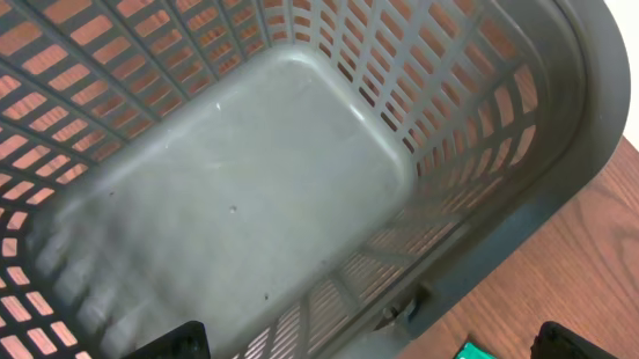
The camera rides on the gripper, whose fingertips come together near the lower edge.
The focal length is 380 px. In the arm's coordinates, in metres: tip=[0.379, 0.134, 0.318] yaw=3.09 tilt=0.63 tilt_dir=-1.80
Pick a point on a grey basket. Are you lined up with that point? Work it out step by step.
Grey basket: pixel (575, 116)
Spot straight below the gripper: (329, 287)
Error right in the picture ≈ 0.117 m
Error up in the picture ≈ 0.098 m
Picture right, in the arm's axes = (cos(yaw), sin(yaw)) = (cos(3.09), sin(3.09)) = (-0.999, 0.052)
Picture up, in the arm's axes = (-sin(yaw), cos(yaw)) = (-0.052, -0.999)
Move = error right × picture right + error up × picture up = 0.117 × (-0.999, 0.052) + 0.098 × (-0.052, -0.999) = (-0.122, -0.092) m
New position = tip + move = (0.379, 0.134) + (-0.122, -0.092) = (0.257, 0.042) m
Distance to move = √((-0.122)² + (-0.092)²) = 0.153 m
Lined up (within 0.02 m)? 0.153 ≥ 0.02, so no
